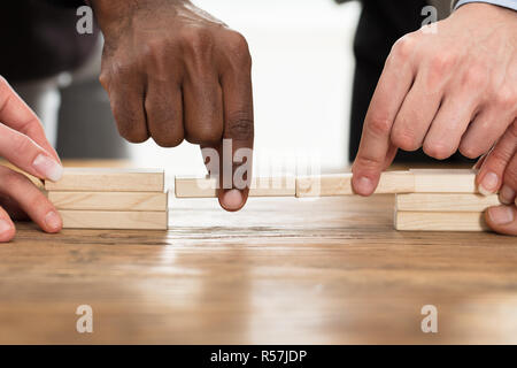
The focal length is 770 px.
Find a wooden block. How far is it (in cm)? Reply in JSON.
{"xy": [109, 200], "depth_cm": 47.1}
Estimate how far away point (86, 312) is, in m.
0.338
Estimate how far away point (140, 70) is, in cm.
46.3
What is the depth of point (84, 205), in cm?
47.1
